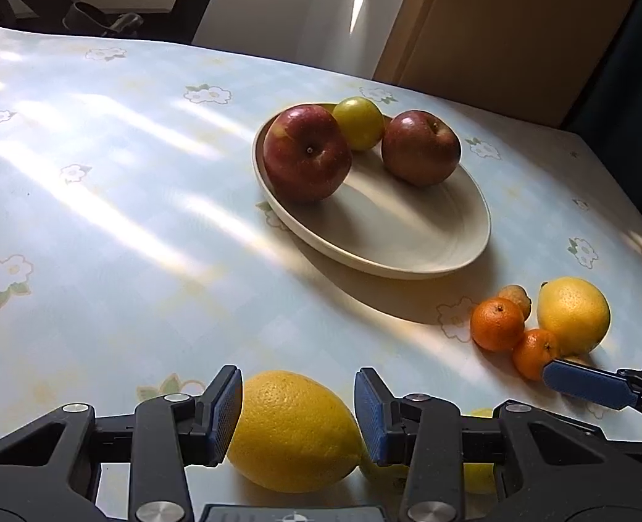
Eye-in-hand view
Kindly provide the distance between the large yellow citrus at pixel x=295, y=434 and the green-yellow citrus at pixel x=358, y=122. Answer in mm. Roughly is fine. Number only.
270
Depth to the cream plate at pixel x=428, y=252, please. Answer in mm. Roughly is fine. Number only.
339
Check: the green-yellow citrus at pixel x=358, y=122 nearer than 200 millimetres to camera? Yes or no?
No.
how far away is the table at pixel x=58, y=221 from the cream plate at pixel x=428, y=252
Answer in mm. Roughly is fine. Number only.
261
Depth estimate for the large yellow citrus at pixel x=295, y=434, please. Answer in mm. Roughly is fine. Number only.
174
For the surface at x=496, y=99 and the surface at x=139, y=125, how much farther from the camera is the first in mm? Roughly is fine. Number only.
261
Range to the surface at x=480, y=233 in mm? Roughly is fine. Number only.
345
